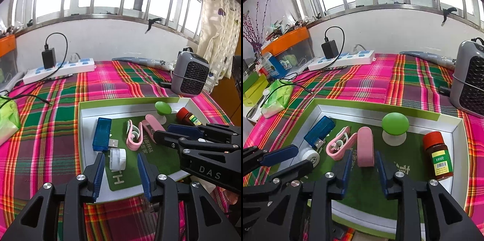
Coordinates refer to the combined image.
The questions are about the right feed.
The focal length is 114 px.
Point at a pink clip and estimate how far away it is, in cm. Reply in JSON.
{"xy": [365, 148], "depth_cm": 12.7}
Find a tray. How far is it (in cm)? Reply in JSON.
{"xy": [458, 141], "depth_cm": 11.2}
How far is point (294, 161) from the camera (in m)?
0.155
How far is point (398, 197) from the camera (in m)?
0.066
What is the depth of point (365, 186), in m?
0.121
